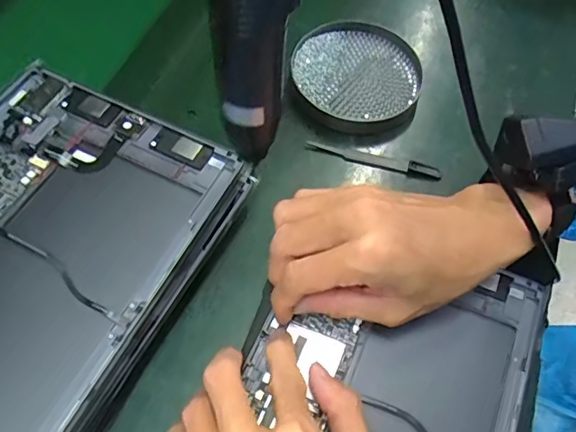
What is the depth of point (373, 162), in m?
0.409
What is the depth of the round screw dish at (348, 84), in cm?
44.3
